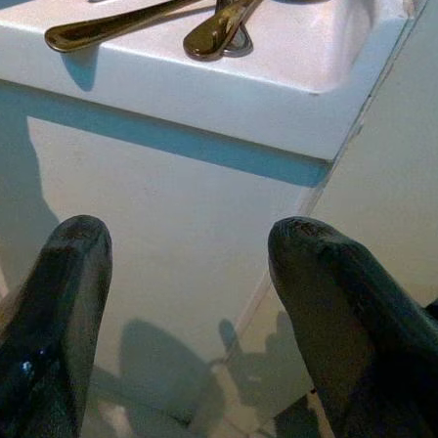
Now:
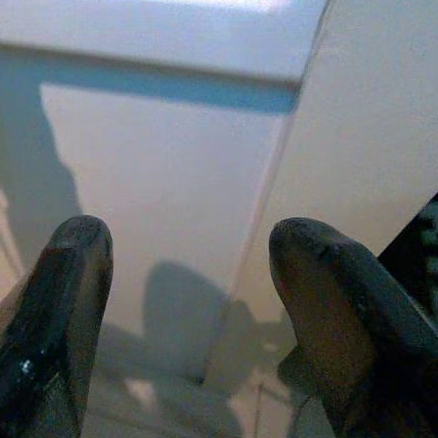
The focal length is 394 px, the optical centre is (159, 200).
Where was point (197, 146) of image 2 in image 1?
[217, 207]
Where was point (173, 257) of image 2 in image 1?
[176, 305]
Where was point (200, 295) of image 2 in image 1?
[199, 344]
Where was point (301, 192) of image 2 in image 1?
hidden
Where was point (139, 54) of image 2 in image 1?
[172, 118]
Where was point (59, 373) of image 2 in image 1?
on the gripper
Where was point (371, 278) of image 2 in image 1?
on the gripper
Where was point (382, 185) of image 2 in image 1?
[403, 270]
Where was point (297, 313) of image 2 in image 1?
on the gripper
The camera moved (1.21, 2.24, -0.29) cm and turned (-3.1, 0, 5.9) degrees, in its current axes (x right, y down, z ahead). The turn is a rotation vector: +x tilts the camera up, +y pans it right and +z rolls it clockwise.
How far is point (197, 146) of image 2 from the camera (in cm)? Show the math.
Same point in image 1: (217, 207)
Lens distortion: small
With the camera's turn undone = (217, 207) rotated by (3.1, 0, -5.9) degrees = (216, 180)
Parallax in y = 180 - 146 = 34 px
Pixels from centre = 180 - 200 = -20 px
Depth = (focal length × move down - pixels from centre × move ahead) / parallax = (394 × 2.24 - (-20) × (-0.29)) / 34 = (882.56 - 5.8) / 34 = 876.76 / 34 = 25.8 cm
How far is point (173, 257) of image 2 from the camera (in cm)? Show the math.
Same point in image 1: (176, 305)
Lens distortion: small
With the camera's turn undone = (176, 305) rotated by (3.1, 0, -5.9) degrees = (185, 280)
Parallax in y = 280 - 257 = 23 px
Pixels from centre = 280 - 200 = 80 px
Depth = (focal length × move down - pixels from centre × move ahead) / parallax = (394 × 2.24 - 80 × (-0.29)) / 23 = (882.56 - (-23.2)) / 23 = 905.76 / 23 = 39.4 cm
